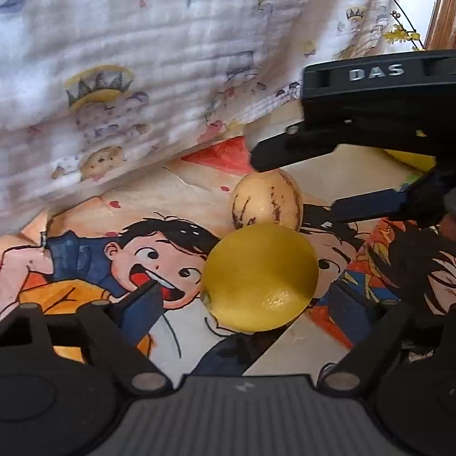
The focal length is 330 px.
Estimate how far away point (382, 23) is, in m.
0.371
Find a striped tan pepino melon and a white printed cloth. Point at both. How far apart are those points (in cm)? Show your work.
Striped tan pepino melon: pixel (268, 202), depth ≈ 20.6 cm
White printed cloth: pixel (100, 44), depth ≈ 12.0 cm
Gap across the image ≈ 10.1 cm
Depth gap = 20.6 - 12.0 = 8.6 cm
Distance = √(gap across the image² + depth gap²) = √(10.1² + 8.6²) = 13.3 cm
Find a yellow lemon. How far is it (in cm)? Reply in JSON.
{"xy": [260, 276], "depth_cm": 14.7}
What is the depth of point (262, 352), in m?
0.154
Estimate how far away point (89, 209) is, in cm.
20.8
